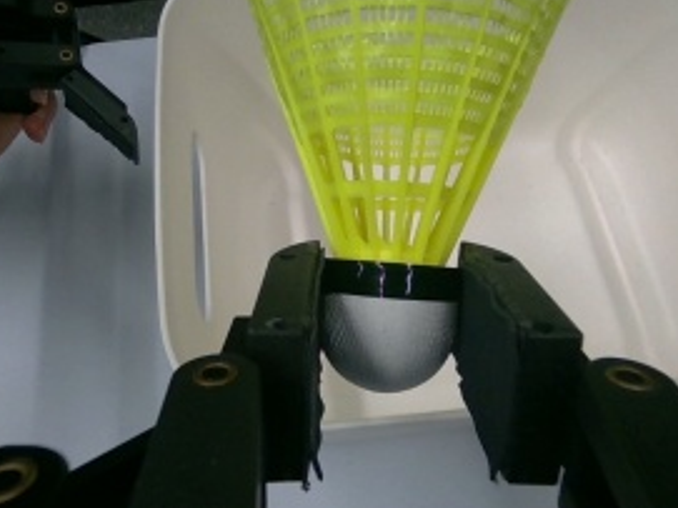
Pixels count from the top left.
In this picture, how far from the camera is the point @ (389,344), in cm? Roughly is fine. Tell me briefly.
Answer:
About 9 centimetres from the camera.
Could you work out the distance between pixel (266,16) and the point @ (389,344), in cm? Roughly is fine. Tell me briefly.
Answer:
~6 centimetres
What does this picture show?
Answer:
It shows a yellow shuttlecock held between two black gripper fingers over a white plastic bin.
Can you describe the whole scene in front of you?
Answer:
My two black gripper fingers are holding a shuttlecock with a bright yellow skirt, a black band and a silvery-grey rounded tip. Behind it is a white plastic bin on a pale grey-blue surface. At the upper left, part of another black gripper-like device is visible, with someone's fingertips beside it.
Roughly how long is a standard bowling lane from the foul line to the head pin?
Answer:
It is about 18 metres, or 60 feet, long.
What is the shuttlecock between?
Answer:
It is between the two black fingers of my gripper.
